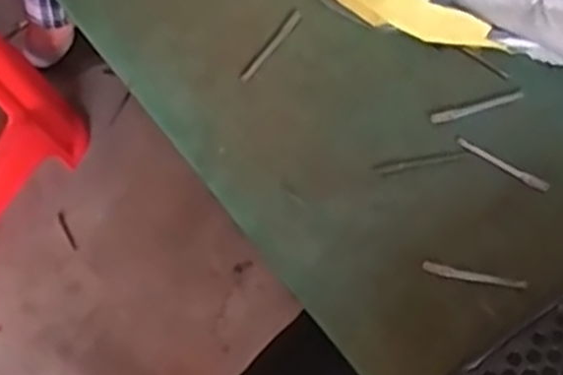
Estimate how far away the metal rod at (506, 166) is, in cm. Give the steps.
Endpoints: (456, 141), (548, 189)
Physical size ≈ 7.1 cm
Apparent size = √((548 − 456)² + (189 − 141)²) = 104 px
Focal length ≈ 750 px
Distance from the camera = focal length × physical size / apparent size = 750 × 7.1 / 104 = 51.2 cm
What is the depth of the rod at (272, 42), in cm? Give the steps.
Endpoints: (299, 11), (242, 81)
Physical size ≈ 6.6 cm
Apparent size = √((299 − 242)² + (81 − 11)²) = 90 px
Distance from the camera = focal length × physical size / apparent size = 750 × 6.6 / 90 = 55.0 cm
